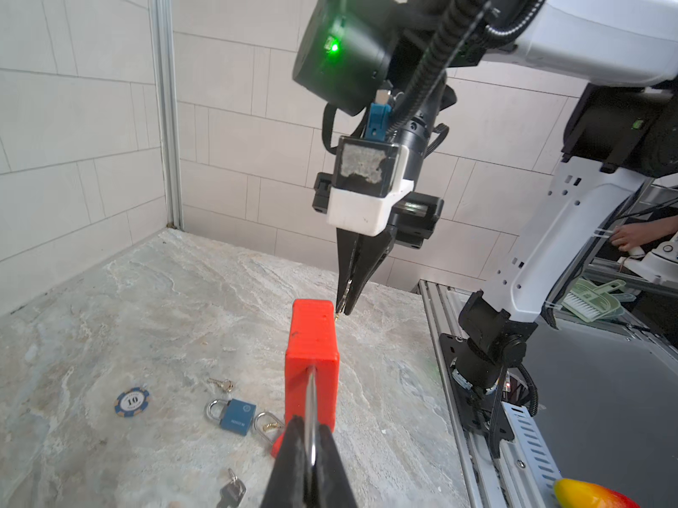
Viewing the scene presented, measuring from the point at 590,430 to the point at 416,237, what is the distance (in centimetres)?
48.0

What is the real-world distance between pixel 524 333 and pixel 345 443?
11.75 inches

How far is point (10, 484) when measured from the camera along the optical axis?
23.2 centimetres

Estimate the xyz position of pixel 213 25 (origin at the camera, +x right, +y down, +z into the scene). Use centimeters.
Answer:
(-28.4, -47.6, 62.5)

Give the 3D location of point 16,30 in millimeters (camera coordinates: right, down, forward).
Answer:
(-472, -310, 372)

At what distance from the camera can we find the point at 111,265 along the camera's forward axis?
0.557 meters

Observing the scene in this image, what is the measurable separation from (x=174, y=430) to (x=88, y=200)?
490mm

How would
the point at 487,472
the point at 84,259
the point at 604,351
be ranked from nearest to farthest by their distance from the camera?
the point at 487,472, the point at 84,259, the point at 604,351

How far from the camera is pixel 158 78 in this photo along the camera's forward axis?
0.647 m

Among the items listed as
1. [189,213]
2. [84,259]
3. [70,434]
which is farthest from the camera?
[189,213]

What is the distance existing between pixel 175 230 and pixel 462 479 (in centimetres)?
80.0

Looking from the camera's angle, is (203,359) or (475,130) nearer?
(203,359)

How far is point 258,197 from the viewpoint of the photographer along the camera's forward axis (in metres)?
0.771

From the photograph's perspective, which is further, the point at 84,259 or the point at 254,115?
the point at 254,115

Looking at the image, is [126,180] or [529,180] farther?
[529,180]

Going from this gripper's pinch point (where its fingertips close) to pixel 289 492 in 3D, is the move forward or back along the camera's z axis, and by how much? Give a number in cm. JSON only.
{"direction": "back", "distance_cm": 3.0}

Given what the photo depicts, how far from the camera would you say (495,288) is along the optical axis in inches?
17.59

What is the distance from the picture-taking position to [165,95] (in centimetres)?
66.7

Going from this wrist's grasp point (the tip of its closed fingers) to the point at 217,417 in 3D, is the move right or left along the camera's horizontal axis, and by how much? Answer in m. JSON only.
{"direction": "left", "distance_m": 0.149}

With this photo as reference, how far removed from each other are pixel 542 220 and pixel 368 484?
0.374 m

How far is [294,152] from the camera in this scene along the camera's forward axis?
0.718 m

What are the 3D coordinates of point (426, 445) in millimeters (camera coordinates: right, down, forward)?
(116, 246, 397)

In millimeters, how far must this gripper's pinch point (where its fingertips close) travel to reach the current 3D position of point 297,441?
15

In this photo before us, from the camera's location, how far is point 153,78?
64.0 centimetres

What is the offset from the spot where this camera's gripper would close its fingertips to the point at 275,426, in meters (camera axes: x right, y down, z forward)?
(-0.073, 0.159, 0.271)

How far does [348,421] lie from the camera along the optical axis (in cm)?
39.6

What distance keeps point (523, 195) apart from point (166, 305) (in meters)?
0.796
